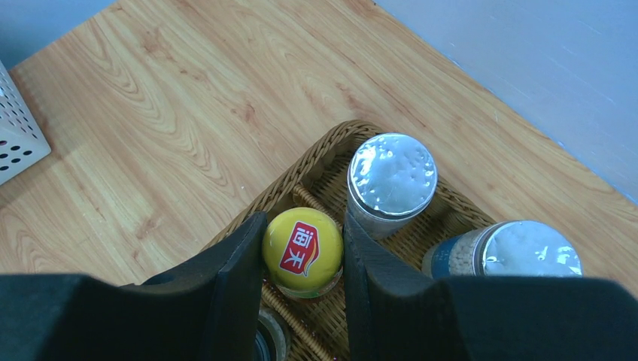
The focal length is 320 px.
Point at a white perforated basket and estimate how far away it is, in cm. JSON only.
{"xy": [25, 148], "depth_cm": 37.4}
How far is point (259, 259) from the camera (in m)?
0.12
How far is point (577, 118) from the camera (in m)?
0.34
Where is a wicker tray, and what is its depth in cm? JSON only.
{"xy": [335, 146], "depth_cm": 33.3}
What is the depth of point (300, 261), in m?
0.12
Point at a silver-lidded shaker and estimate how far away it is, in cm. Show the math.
Pixel: (393, 176)
Opposite edges: (359, 147), (417, 214)
Size in pixels = √((417 - 359)² + (214 - 147)²) = 89 px
Physical size ≈ 5.7 cm
Distance from the camera = focal length × physical size / size in pixels = 320 × 5.7 / 89 = 20.5 cm
